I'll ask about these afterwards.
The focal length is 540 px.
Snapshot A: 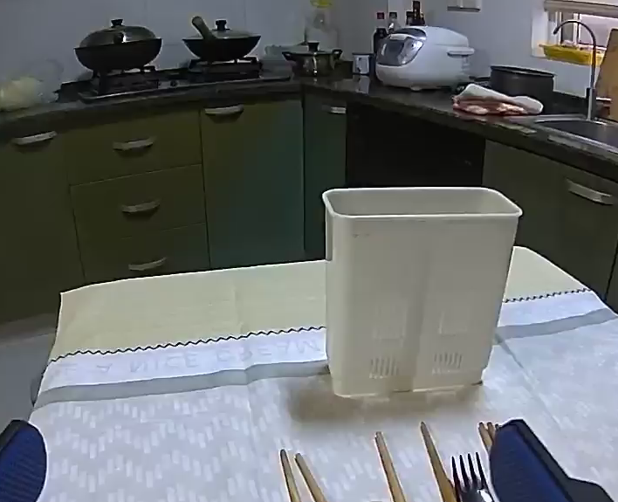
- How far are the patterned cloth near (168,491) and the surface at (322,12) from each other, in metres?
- About 2.44 m, straight-line.
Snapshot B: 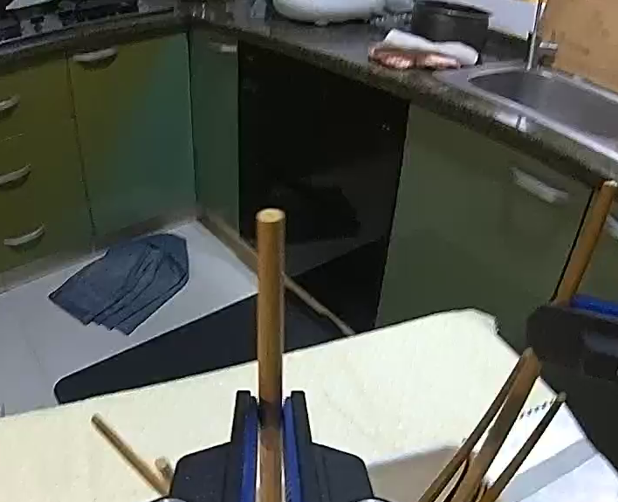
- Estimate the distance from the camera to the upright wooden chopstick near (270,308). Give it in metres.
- Depth: 0.12 m.
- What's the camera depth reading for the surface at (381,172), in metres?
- Roughly 1.15 m from the viewpoint.
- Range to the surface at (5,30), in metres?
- Depth: 1.34 m.
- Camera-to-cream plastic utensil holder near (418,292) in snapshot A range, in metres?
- The depth is 0.39 m.
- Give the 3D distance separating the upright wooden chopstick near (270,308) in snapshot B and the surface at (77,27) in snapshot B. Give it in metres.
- Looks like 1.59 m.
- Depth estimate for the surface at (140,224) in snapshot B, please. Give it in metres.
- Looks like 1.85 m.
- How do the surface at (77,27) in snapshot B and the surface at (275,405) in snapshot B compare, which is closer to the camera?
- The surface at (275,405) in snapshot B sits closer.
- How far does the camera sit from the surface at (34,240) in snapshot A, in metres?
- Maybe 1.65 m.
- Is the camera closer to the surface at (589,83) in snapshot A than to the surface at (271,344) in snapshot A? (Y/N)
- N
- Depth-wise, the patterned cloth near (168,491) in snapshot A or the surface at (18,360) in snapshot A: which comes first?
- The patterned cloth near (168,491) in snapshot A sits closer.
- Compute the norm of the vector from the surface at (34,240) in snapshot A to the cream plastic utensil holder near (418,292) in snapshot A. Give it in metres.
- They're about 1.61 m apart.
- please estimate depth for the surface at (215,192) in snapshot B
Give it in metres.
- Roughly 1.82 m from the viewpoint.
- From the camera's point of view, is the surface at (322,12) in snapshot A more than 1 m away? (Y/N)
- Y
